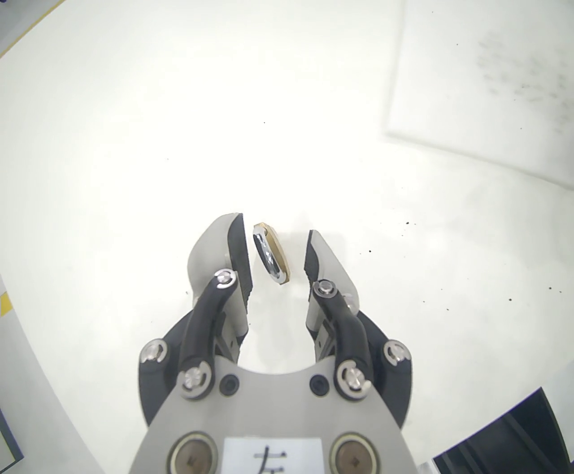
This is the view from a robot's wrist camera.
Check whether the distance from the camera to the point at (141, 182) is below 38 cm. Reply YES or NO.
YES
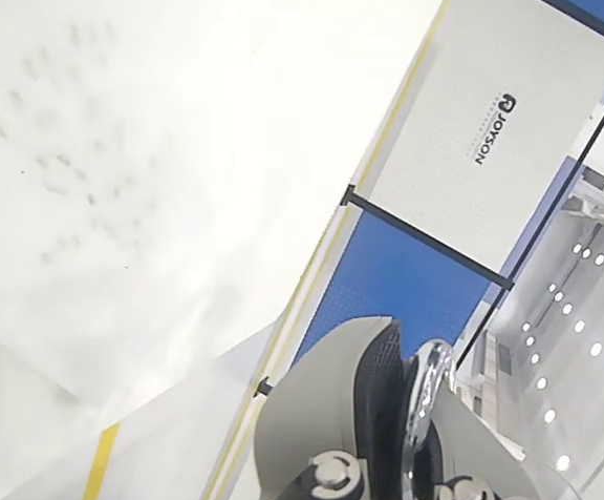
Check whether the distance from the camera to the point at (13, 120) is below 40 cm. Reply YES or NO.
YES
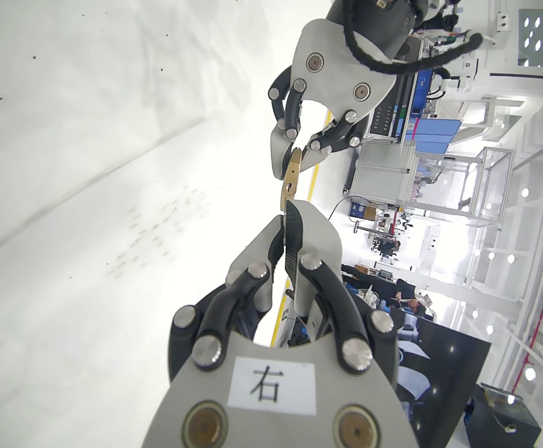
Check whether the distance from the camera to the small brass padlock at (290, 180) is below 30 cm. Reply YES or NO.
YES
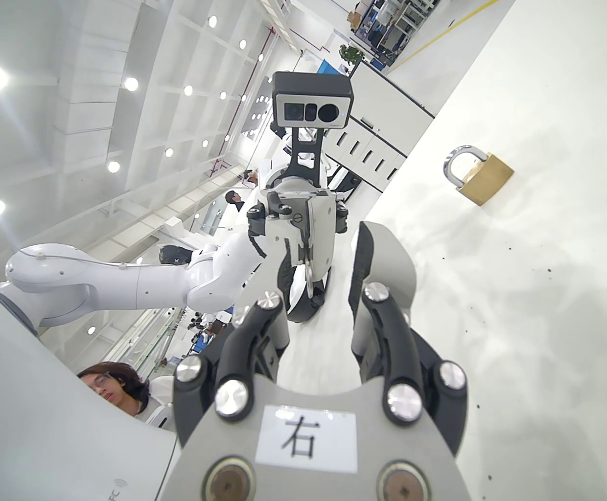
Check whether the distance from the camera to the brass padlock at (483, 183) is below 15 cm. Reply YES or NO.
NO
